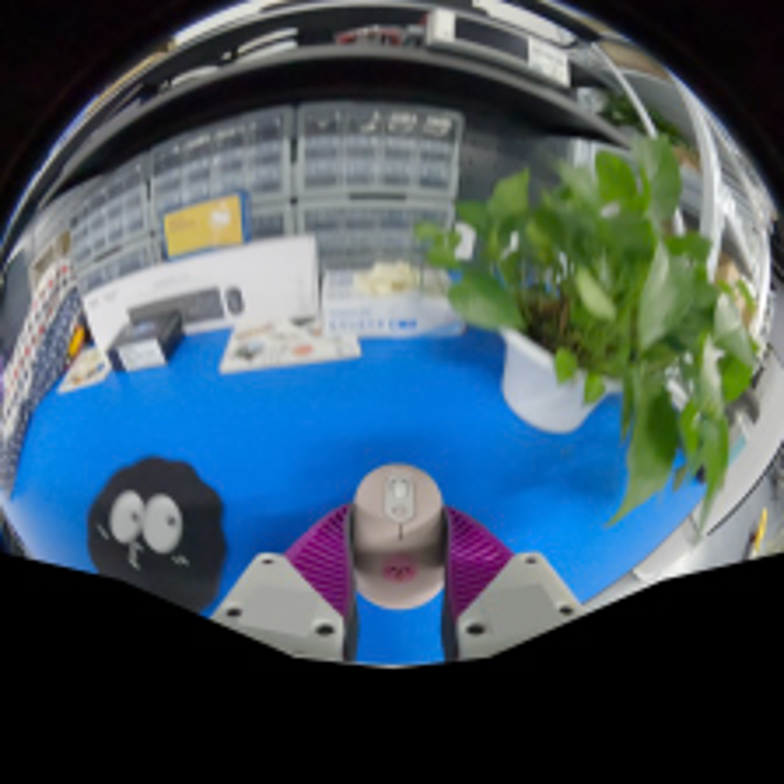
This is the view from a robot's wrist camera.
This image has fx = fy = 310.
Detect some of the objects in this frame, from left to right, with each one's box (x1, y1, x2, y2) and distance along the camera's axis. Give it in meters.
- white keyboard box: [84, 234, 318, 350], 0.450 m
- small black box: [108, 312, 182, 371], 0.369 m
- yellow box: [164, 196, 245, 256], 0.362 m
- white paper booklet: [220, 322, 360, 374], 0.437 m
- clear plastic drawer organizer: [294, 102, 466, 200], 0.374 m
- clear plastic drawer organizer: [298, 200, 455, 270], 0.495 m

